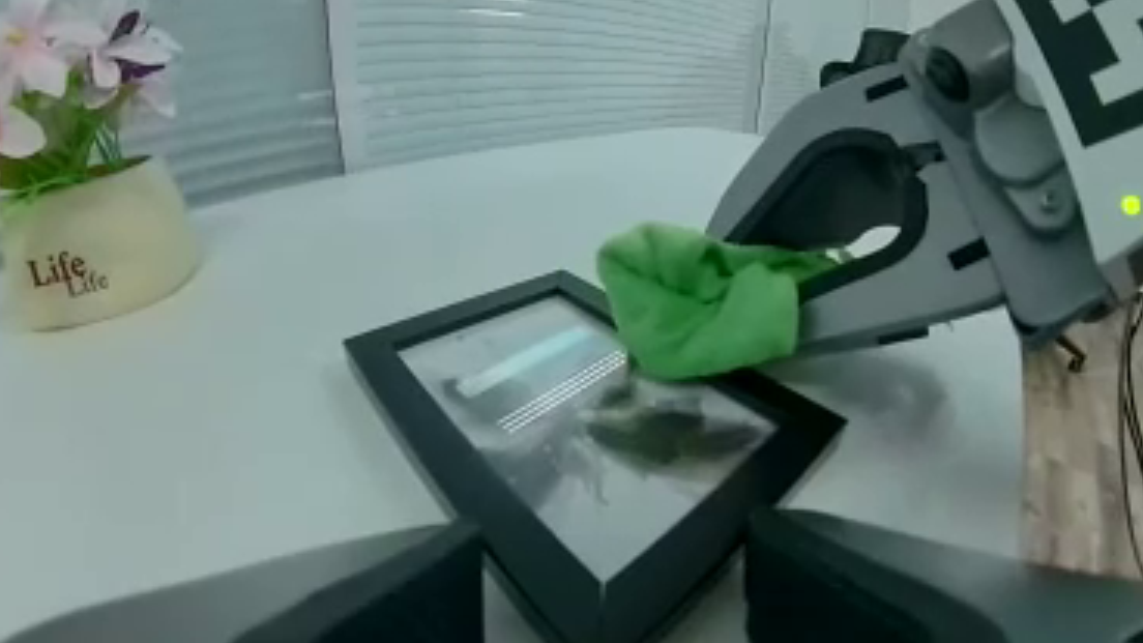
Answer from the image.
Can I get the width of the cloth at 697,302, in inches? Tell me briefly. The width of the cloth at 697,302 is 1.8in.
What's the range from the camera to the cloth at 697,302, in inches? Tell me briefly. The cloth at 697,302 has a depth from the camera of 6.2in.
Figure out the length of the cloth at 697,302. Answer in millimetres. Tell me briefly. Tip to tip, the cloth at 697,302 measures about 66mm.
